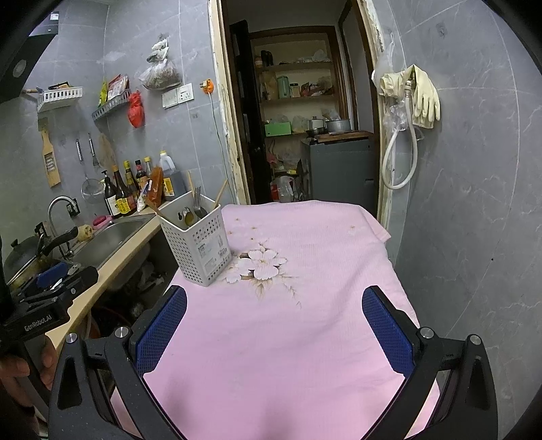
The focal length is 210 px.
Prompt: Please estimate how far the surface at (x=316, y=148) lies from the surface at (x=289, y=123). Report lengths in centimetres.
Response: Straight line: 83.4 centimetres.

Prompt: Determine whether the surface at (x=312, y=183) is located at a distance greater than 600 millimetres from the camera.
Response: Yes

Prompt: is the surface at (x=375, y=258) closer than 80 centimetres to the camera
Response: Yes

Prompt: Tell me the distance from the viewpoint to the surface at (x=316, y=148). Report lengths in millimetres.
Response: Somewhere near 1173 millimetres.

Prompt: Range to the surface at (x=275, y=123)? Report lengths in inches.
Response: 72.5 inches, roughly.

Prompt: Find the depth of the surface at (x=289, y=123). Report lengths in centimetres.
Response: It's 181.7 centimetres away.

